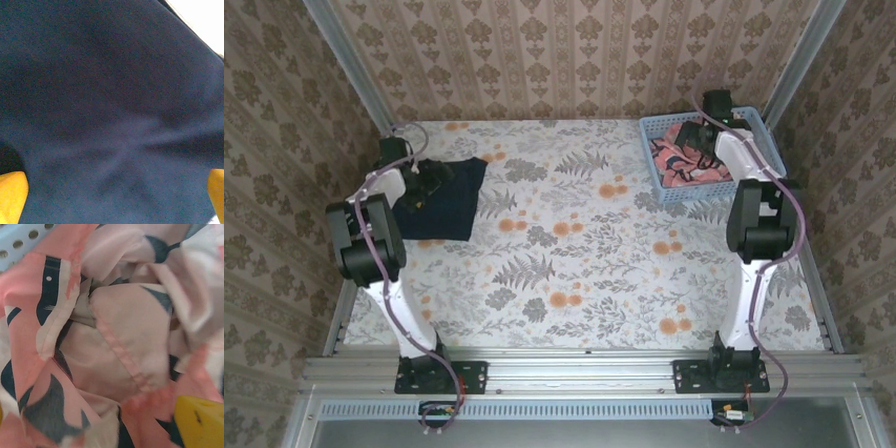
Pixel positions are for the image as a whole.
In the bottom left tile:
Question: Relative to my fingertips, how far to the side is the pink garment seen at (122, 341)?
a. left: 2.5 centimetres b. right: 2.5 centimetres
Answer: b

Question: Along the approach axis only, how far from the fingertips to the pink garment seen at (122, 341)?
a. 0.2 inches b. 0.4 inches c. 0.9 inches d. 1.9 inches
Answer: d

